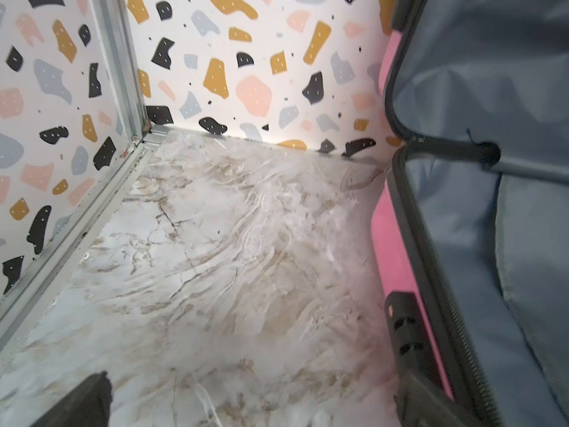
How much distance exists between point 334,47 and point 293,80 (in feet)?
0.220

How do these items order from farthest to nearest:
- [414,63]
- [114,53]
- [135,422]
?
[114,53], [414,63], [135,422]

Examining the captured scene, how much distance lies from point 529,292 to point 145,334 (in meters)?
0.375

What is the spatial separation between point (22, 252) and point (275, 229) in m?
0.294

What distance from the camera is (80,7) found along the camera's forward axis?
13.36 inches

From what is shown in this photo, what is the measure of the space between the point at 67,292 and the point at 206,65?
34.5 cm

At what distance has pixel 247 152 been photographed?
44.6cm

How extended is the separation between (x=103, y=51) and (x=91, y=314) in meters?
0.345

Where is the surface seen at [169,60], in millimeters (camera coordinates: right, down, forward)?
(-179, -220, 430)

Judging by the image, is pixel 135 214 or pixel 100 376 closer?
pixel 100 376

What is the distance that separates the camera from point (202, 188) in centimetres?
37.6

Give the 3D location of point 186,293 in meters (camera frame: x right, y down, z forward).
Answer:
(-0.097, 0.073, 0.270)

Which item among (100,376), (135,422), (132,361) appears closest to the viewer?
(100,376)

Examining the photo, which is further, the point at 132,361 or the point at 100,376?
the point at 132,361

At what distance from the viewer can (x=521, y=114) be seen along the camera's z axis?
38.3cm

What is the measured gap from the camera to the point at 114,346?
22.6 cm

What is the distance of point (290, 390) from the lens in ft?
0.748

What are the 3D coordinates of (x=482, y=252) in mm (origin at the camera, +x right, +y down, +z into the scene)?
(219, 41, 346)

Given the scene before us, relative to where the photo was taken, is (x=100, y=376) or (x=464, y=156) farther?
(x=464, y=156)

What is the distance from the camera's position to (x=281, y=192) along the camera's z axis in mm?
393

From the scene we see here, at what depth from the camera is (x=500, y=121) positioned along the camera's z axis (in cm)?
37.5

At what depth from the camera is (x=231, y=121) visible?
1.591 feet

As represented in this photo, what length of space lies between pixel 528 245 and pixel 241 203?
315mm
